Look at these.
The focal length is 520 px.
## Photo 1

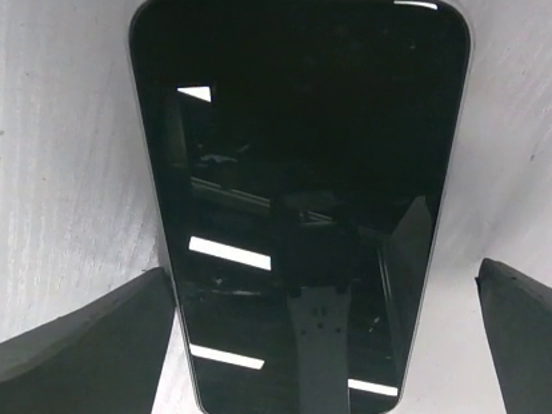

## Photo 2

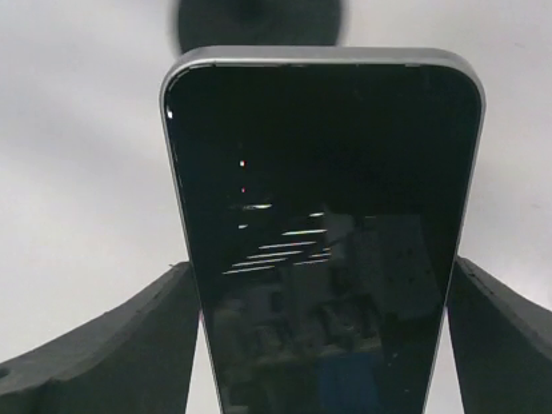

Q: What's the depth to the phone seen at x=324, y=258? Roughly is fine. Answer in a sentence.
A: The camera sees the phone seen at x=324, y=258 at a depth of 134 mm.
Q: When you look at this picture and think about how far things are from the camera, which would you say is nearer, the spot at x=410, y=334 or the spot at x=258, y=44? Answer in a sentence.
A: Of the spot at x=258, y=44 and the spot at x=410, y=334, the one nearer the lens is the spot at x=410, y=334.
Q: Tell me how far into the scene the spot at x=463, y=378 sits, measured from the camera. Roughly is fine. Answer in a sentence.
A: As far as I can tell, the spot at x=463, y=378 is 128 mm from the camera.
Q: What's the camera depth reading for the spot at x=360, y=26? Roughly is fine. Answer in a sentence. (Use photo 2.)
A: The range from the camera to the spot at x=360, y=26 is 318 mm.
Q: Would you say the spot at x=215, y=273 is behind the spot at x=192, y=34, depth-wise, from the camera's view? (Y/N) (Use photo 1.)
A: Y
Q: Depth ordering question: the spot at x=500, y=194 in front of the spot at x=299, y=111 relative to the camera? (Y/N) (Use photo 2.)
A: N
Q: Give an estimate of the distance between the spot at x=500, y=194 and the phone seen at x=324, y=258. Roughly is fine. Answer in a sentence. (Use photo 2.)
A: From the spot at x=500, y=194 to the phone seen at x=324, y=258 it is 191 mm.
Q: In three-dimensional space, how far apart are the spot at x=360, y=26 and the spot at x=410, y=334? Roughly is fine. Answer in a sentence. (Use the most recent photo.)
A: In the real scene, the spot at x=360, y=26 and the spot at x=410, y=334 are separated by 226 mm, point to point.
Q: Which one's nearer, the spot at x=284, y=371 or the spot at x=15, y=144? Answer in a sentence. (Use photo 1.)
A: Of the spot at x=284, y=371 and the spot at x=15, y=144, the shallower in depth is the spot at x=15, y=144.
